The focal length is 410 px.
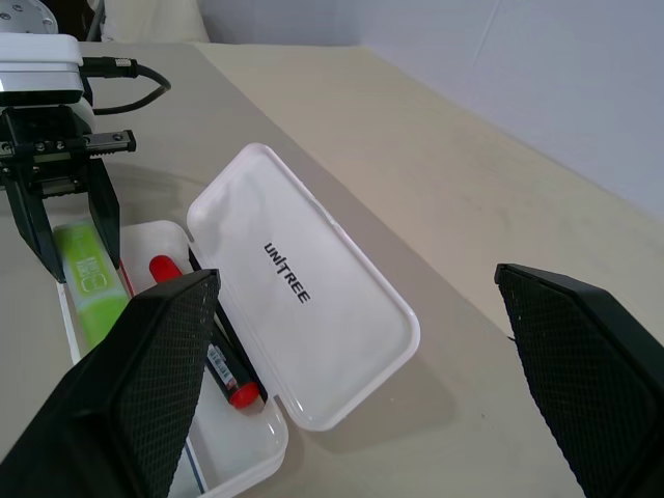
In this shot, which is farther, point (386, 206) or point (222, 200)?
point (386, 206)

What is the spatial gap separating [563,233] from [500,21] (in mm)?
366

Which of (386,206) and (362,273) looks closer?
(362,273)

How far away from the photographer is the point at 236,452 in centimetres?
21.9

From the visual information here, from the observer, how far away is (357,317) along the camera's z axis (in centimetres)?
22.8

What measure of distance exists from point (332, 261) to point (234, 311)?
76mm

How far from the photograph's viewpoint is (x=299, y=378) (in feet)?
0.777

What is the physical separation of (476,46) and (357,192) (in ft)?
1.321

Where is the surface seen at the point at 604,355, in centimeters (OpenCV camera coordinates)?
(4.4, 1.7, 6.5)

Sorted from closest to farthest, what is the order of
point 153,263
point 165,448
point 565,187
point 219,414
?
point 165,448 < point 219,414 < point 153,263 < point 565,187

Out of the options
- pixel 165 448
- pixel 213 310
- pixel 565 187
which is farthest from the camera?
pixel 565 187

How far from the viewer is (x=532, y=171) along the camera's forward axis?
1.854ft

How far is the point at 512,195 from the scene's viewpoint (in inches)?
19.72

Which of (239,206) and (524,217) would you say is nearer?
(239,206)

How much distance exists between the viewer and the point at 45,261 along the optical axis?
0.818ft

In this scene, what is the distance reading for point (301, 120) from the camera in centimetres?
54.7

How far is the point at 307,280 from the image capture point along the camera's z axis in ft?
0.832

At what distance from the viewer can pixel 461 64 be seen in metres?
0.691

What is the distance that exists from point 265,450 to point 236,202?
170 mm

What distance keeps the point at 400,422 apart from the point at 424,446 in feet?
0.062

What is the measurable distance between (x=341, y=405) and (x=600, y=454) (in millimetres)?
164

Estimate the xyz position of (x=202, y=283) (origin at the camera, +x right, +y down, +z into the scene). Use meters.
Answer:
(-0.028, 0.008, 0.091)

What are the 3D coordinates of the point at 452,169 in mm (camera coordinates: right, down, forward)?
(162, -100, 527)
